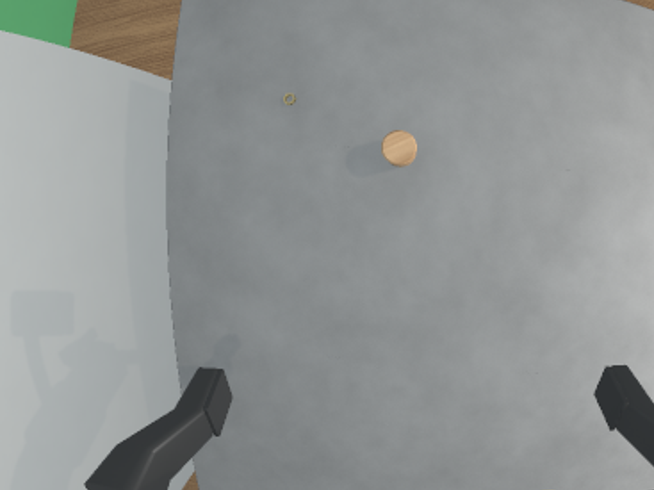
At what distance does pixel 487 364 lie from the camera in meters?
0.365

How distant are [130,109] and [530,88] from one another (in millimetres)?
696

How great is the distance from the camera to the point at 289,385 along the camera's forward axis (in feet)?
1.332

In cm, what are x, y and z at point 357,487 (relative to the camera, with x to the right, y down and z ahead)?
(2.8, 26.2, 41.1)

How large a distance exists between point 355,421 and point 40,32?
61.02 inches

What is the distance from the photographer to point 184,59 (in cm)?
37.9

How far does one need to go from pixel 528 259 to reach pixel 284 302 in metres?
0.224

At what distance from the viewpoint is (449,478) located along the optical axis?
38.9cm

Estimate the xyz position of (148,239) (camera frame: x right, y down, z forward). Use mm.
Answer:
(-371, -21, 845)

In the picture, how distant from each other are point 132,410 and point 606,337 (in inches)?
32.82

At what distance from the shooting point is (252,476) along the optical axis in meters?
0.435

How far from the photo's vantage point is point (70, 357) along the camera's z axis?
0.604m

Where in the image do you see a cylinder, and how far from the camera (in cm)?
(400, 148), 31.2 cm

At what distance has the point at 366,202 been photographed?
366 millimetres

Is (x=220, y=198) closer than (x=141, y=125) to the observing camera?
Yes

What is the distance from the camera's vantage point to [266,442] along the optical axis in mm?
423
